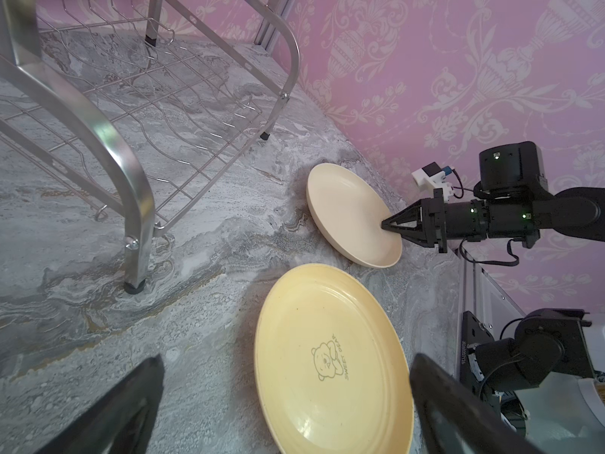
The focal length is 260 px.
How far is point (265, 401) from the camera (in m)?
0.21
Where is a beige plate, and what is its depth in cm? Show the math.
Position in the image: (351, 212)
Edges: (310, 171), (395, 263)
Size in the image = sqrt((395 - 310)^2 + (263 - 171)^2) = 125 px
Real size ≈ 20.2 cm
Depth = focal length * real size / size in the image = 260 * 20.2 / 125 = 42.0 cm
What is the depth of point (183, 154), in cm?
33.4
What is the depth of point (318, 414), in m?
0.24
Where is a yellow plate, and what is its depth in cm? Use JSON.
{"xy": [331, 361], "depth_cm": 28.3}
